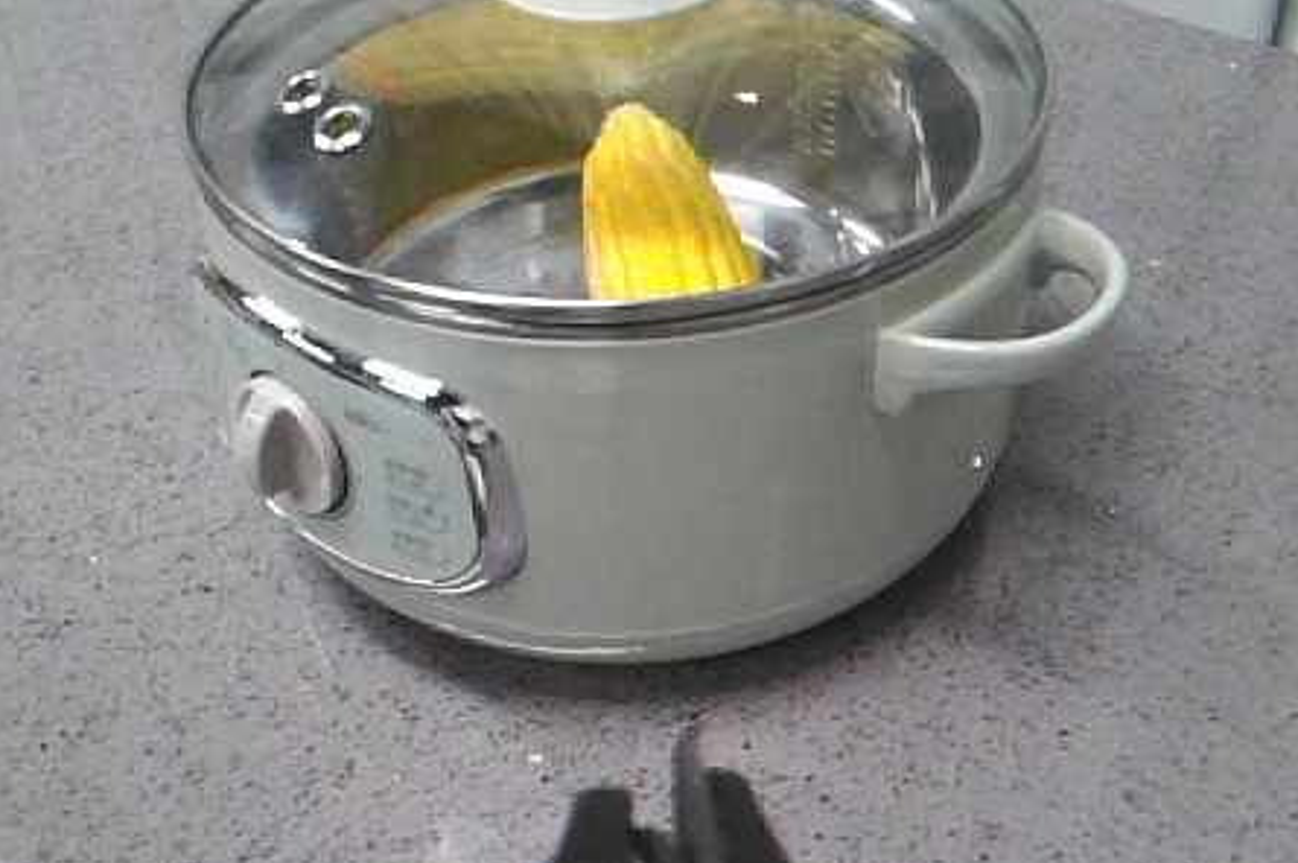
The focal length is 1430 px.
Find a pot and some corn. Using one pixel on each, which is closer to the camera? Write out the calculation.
Pot: pixel (541, 467), depth ≈ 34.5 cm
Corn: pixel (657, 220), depth ≈ 42.6 cm
Depths: 34.5 < 42.6
Answer: pot
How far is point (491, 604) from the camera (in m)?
0.382
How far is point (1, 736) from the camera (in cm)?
41.4
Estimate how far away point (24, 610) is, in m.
0.449
